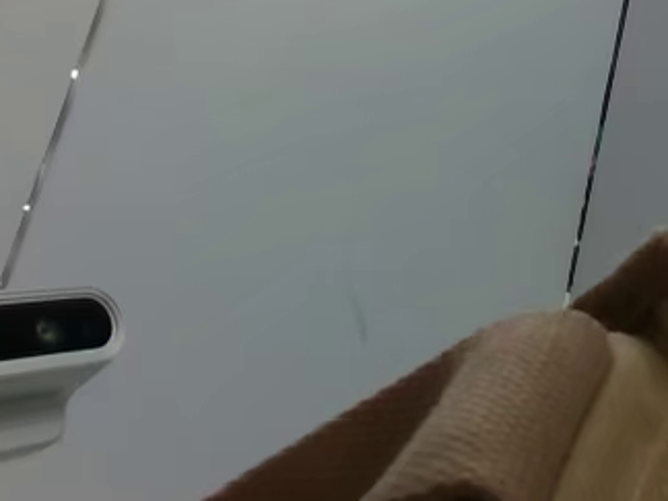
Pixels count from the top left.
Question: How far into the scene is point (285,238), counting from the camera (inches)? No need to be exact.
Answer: 33 in

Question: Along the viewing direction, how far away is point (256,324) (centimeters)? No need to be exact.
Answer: 83 cm

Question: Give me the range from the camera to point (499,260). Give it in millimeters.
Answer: 908 mm

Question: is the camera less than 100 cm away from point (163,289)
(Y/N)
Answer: Y

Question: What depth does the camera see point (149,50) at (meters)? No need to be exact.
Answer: 0.81 m

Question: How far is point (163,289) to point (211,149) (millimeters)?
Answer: 96 mm

